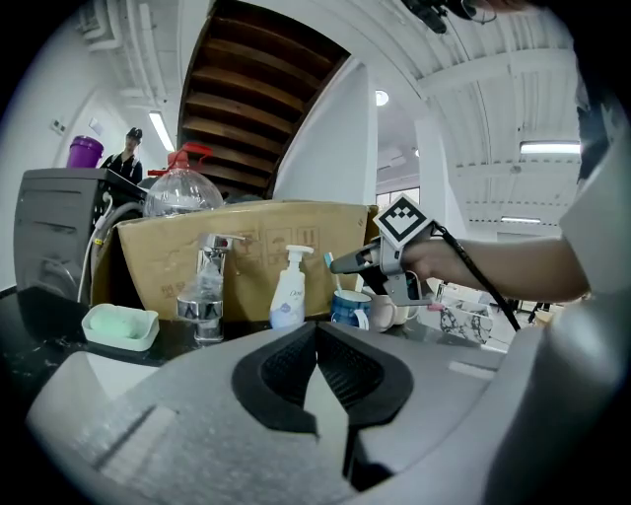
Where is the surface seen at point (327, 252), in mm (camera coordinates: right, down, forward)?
(29, 6, 332)

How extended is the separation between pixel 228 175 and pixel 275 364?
7.183 ft

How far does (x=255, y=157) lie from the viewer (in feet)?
5.293

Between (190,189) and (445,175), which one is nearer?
(190,189)

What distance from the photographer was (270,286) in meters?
0.289

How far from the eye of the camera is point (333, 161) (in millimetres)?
1008

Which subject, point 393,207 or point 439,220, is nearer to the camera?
point 393,207

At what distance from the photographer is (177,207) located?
0.279 metres

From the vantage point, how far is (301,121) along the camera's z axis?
132.5 centimetres

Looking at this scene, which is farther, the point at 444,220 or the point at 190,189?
the point at 444,220

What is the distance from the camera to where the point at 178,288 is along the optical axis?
0.212 m

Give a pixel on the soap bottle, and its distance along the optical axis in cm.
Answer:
(291, 291), 25.0 cm

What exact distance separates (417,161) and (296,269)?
13.129ft

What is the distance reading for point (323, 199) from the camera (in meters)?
1.060

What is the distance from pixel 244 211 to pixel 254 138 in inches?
68.87

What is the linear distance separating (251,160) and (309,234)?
1854 millimetres

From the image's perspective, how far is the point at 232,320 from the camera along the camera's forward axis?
26.5 cm

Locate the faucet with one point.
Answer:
(204,287)

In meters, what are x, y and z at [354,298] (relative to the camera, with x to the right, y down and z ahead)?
(0.071, 0.086, 0.256)
